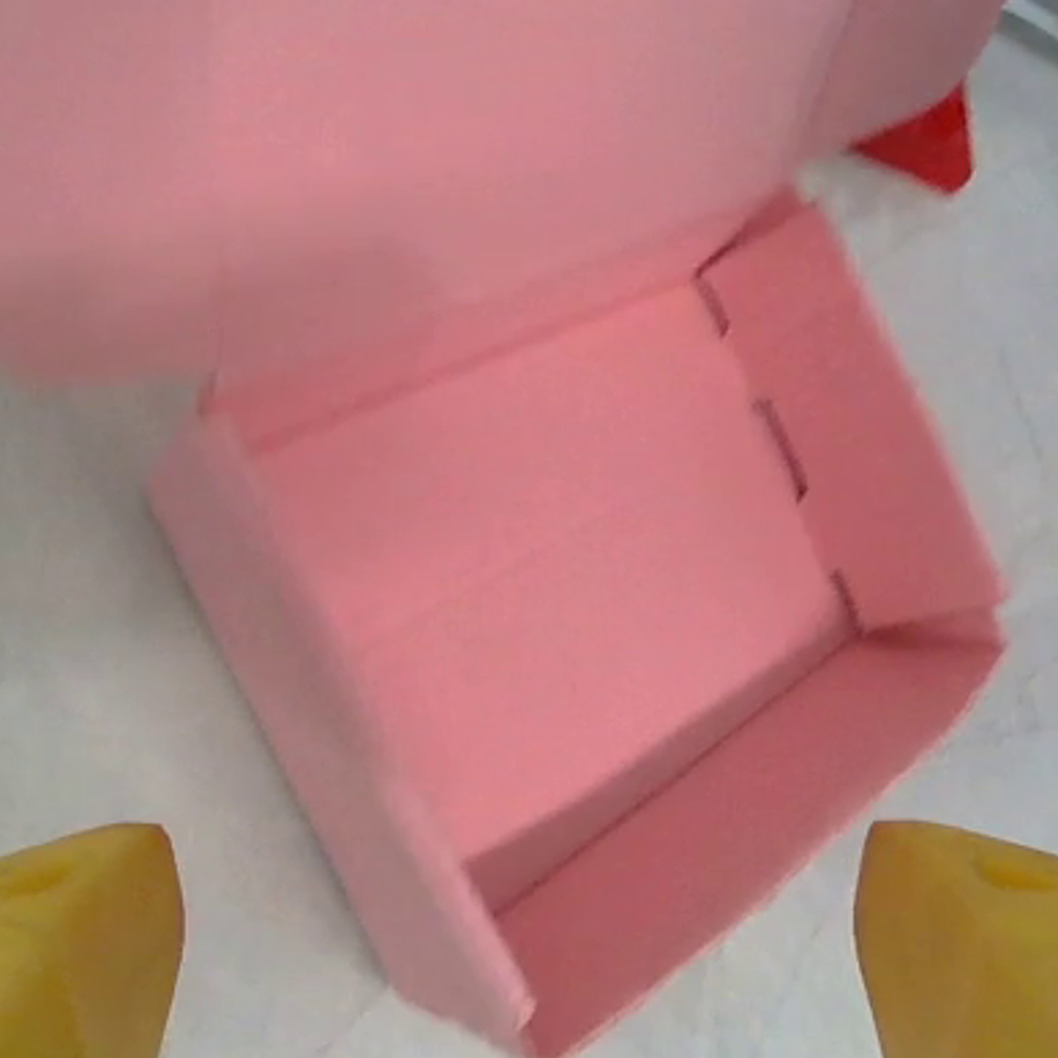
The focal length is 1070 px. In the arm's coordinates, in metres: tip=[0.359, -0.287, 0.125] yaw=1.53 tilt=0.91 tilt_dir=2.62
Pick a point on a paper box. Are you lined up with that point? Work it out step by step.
Paper box: pixel (554, 560)
Where the gripper would land, going straight down: (189, 860)
Error right in the picture ≈ 0.073 m
Error up in the picture ≈ 0.060 m
Picture right, in the arm's axes = (cos(yaw), sin(yaw)) = (cos(1.53), sin(1.53)) = (0.041, 0.999)
Picture up, in the arm's axes = (-sin(yaw), cos(yaw)) = (-0.999, 0.041)
Move = error right × picture right + error up × picture up = 0.073 × (0.041, 0.999) + 0.060 × (-0.999, 0.041) = (-0.057, 0.075) m
Target = tip + move = (0.359, -0.287) + (-0.057, 0.075) = (0.302, -0.212) m
Distance to move = √((-0.057)² + 0.075²) = 0.094 m
Lined up (within 0.02 m)? 0.094 ≥ 0.02, so no
